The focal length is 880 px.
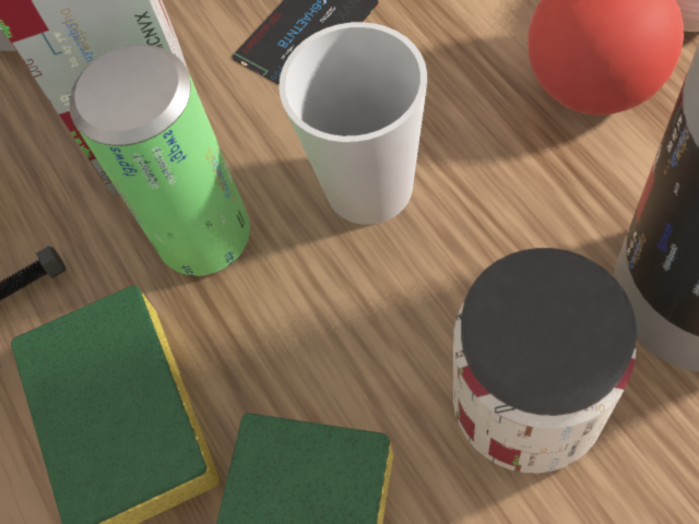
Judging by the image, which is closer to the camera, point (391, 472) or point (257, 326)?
point (391, 472)

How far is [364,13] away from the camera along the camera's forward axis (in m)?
0.55

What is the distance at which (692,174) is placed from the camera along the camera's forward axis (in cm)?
31.8

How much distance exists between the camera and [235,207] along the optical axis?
0.45 m

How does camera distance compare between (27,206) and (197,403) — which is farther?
(27,206)

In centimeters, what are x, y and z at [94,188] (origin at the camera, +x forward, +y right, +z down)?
(51.4, -14.9, -4.3)

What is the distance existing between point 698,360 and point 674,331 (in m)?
0.03

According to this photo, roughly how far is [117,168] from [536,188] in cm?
22.7

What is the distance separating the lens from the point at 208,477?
1.348 ft

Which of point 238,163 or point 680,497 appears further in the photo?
point 238,163

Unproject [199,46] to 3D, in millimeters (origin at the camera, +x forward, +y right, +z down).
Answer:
(555, -95, -136)

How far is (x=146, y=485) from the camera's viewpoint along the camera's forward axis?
1.310 feet

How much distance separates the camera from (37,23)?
389 mm

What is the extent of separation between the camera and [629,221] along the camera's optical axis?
1.540ft

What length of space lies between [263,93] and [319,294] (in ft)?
0.46

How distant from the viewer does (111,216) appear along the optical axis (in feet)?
1.66

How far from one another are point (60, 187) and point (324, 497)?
25.2 cm
